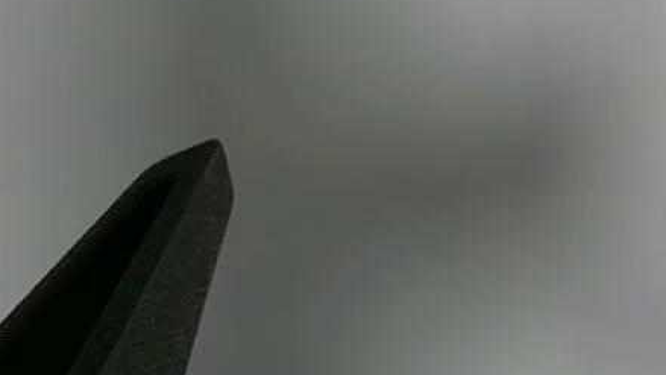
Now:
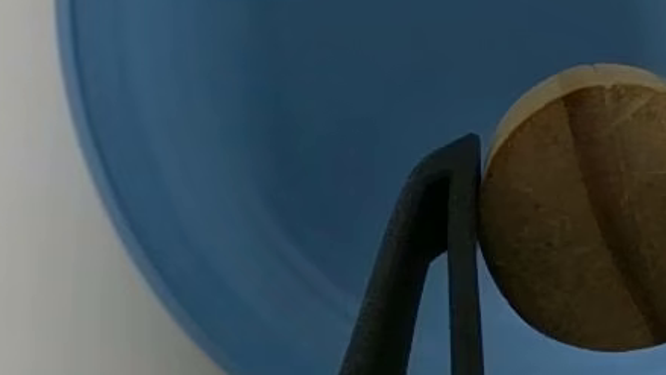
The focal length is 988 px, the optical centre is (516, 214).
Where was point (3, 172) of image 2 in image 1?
out of view
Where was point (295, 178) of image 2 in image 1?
out of view
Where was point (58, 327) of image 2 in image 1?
out of view
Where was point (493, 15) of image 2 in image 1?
out of view
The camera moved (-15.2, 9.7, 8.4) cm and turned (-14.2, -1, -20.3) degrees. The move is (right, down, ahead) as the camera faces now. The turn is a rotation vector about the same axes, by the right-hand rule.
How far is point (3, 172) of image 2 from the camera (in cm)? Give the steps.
Match in image 1: out of view, so can't triangulate
Depth by eye ~ 23.2 cm
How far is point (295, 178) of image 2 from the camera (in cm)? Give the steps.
Match in image 1: out of view, so can't triangulate
Depth by eye ~ 22.0 cm
